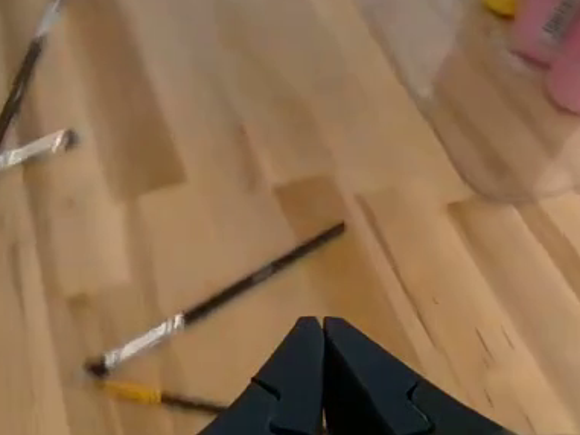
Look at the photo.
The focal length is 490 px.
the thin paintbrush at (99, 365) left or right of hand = left
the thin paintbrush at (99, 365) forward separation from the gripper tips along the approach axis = 4.0 inches
